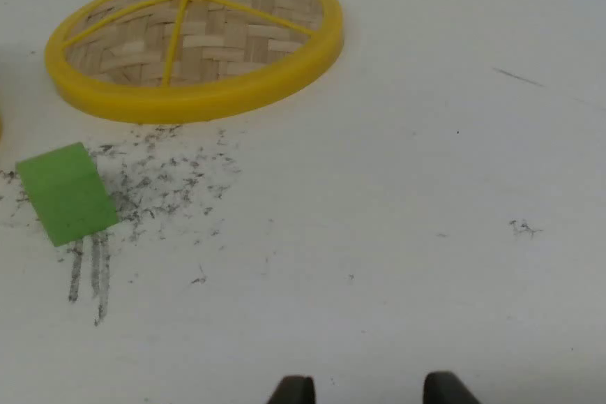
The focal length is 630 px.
Determine the physical width of the green cube.
Options: 5.6 inches | 11.4 inches | 2.8 inches | 1.4 inches
Answer: 1.4 inches
